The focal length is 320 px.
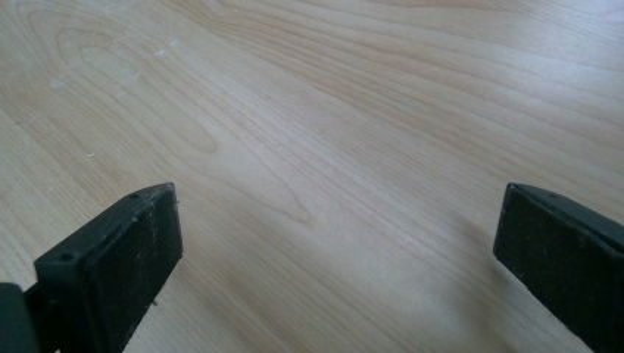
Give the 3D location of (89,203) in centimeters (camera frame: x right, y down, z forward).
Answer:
(-8.6, 1.1, 12.2)

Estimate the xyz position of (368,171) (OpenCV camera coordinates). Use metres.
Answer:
(0.021, -0.002, 0.116)

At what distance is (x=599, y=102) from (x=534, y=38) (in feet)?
0.122

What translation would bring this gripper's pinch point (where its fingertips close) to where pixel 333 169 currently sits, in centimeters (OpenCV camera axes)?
(-0.1, -0.9, 0.6)

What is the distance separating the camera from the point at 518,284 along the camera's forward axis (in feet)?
0.312

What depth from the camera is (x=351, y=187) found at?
11.4cm

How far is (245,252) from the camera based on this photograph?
0.108 meters

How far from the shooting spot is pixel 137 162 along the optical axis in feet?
0.421

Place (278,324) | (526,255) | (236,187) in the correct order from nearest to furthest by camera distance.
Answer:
1. (526,255)
2. (278,324)
3. (236,187)

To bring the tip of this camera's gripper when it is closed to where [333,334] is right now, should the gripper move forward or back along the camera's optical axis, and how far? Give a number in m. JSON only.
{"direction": "back", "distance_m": 0.018}

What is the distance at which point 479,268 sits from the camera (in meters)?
0.098

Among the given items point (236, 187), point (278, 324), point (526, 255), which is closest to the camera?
point (526, 255)

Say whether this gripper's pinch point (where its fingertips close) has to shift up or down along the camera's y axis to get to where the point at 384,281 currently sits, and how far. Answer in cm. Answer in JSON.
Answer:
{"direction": "down", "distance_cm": 2.6}

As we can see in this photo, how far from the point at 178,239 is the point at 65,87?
0.113 m

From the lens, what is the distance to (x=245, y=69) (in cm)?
14.5

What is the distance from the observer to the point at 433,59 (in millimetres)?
136

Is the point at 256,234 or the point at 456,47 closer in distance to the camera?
the point at 256,234

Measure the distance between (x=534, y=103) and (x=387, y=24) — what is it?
7.1cm

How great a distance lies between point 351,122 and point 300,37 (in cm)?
5.5

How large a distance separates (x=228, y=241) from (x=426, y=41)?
0.388ft

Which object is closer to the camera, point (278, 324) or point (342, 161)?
point (278, 324)

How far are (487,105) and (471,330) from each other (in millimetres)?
82

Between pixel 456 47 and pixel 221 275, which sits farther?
pixel 456 47

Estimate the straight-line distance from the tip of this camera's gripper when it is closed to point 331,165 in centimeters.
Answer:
1.2

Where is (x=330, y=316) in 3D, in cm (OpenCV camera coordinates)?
(0.6, 4.3, 9.6)

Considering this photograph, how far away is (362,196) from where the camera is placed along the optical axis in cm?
11.2

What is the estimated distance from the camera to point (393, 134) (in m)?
0.122
